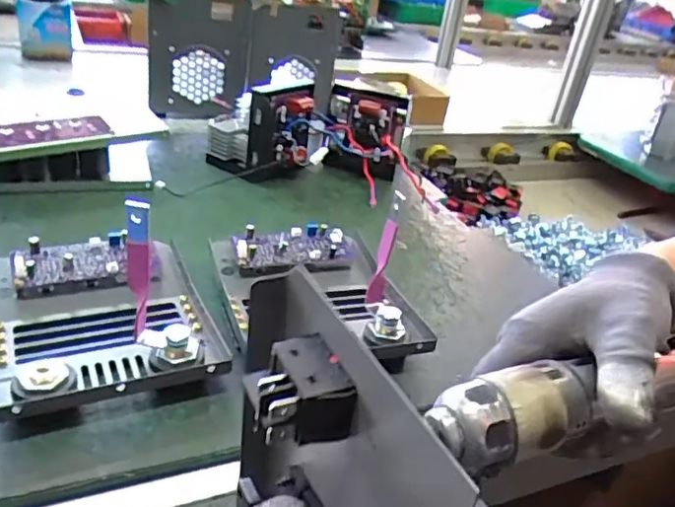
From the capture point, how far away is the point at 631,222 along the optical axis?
103.4 cm

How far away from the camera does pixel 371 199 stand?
0.74 meters

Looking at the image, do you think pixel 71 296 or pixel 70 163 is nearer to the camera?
pixel 71 296

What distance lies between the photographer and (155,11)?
837mm

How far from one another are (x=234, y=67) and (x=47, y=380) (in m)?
0.77

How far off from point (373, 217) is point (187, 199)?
220mm

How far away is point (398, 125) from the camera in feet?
2.66

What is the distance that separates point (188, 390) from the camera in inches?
16.44

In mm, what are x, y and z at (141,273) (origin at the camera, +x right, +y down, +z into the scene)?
(-132, 14, 399)

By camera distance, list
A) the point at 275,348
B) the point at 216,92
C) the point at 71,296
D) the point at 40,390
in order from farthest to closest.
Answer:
the point at 216,92 > the point at 71,296 > the point at 40,390 > the point at 275,348

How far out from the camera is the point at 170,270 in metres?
0.53

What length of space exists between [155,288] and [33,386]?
0.527 feet

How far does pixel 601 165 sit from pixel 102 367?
1.05 m

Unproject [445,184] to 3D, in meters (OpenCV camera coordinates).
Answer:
(0.177, -0.112, 0.971)

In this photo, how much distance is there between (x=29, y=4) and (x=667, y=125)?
118.1 centimetres

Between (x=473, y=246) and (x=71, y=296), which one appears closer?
(x=71, y=296)

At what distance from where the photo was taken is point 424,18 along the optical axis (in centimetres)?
220.9

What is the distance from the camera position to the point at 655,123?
1.08 metres

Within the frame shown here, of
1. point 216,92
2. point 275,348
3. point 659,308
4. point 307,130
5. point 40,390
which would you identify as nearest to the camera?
point 275,348

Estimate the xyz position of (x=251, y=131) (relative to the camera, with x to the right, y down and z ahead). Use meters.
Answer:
(-0.103, -0.146, 0.714)

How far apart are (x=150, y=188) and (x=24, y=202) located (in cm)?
13.2

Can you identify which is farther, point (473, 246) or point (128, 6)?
point (128, 6)

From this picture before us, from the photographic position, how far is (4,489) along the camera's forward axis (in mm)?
337
